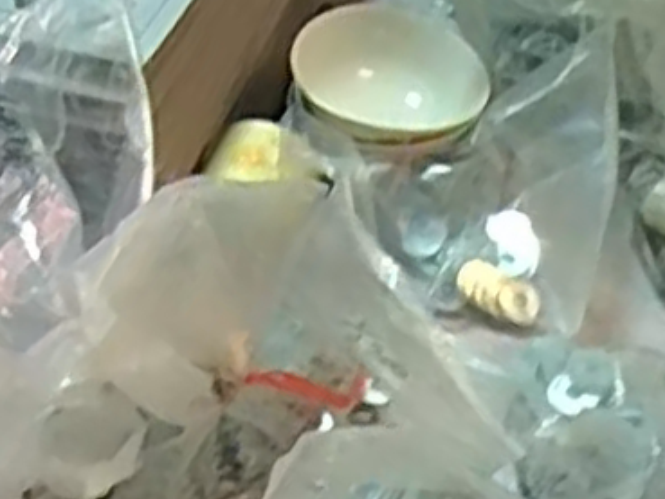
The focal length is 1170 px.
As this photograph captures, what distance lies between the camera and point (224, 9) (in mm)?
894

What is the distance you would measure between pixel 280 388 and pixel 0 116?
0.26 m

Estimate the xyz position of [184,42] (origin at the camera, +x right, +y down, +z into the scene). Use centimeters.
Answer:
(-10.6, -14.8, 83.5)

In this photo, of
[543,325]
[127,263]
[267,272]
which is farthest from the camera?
[543,325]

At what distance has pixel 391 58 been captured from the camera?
931 mm

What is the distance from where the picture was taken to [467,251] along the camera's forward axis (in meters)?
0.88

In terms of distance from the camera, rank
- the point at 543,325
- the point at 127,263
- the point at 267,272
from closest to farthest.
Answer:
the point at 127,263 < the point at 267,272 < the point at 543,325

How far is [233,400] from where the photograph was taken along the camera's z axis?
2.417ft

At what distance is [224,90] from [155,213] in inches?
11.87

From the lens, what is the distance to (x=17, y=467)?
60.1 centimetres

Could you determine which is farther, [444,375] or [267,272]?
[267,272]

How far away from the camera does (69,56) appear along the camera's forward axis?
29.64 inches

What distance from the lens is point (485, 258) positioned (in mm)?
875

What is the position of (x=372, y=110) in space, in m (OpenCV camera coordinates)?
(0.031, -0.111, 0.944)

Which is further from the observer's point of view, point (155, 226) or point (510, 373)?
point (510, 373)

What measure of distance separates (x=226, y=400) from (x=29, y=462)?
0.15 m

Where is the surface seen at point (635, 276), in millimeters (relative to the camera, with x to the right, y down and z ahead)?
(225, 21, 887)

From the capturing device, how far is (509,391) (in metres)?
0.80

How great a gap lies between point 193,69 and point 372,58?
0.505 feet

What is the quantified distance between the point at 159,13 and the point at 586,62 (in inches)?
12.48

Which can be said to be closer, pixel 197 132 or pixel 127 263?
pixel 127 263

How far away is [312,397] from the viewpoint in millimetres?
778

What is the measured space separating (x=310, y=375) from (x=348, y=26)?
28.7cm
